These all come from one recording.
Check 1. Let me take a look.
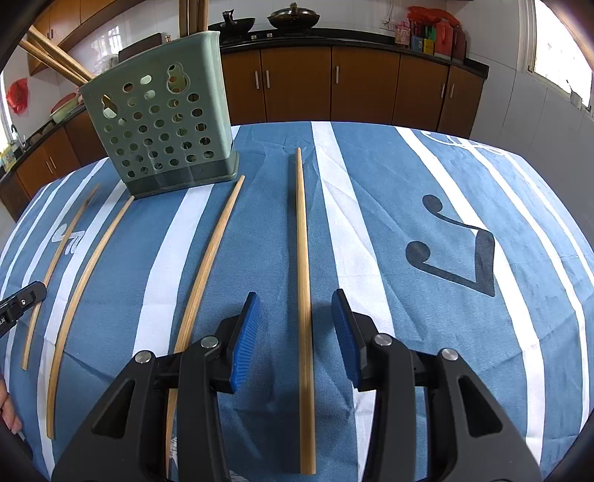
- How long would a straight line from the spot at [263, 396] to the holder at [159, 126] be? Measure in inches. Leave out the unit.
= 8.4
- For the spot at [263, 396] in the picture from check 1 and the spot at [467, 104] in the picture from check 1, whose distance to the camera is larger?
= spot at [467, 104] in the picture from check 1
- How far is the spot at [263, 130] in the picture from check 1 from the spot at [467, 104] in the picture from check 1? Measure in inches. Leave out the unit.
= 67.4
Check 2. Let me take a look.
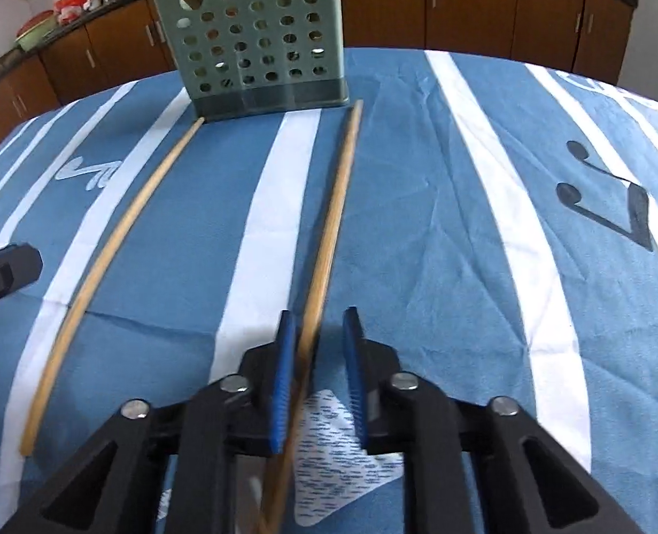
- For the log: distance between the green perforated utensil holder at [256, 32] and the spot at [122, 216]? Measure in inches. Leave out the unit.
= 6.1
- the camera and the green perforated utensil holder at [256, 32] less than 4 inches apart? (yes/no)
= No
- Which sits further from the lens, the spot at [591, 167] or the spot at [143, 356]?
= spot at [591, 167]
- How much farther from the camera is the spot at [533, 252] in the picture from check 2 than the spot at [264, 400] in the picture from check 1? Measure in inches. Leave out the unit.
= 2.0
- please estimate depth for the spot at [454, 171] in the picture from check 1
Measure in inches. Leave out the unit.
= 9.0
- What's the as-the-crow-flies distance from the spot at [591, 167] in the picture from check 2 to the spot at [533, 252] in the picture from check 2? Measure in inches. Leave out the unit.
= 4.7
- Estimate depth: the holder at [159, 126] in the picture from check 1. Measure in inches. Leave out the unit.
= 6.1
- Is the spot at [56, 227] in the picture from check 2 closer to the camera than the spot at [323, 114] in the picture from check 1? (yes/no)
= Yes
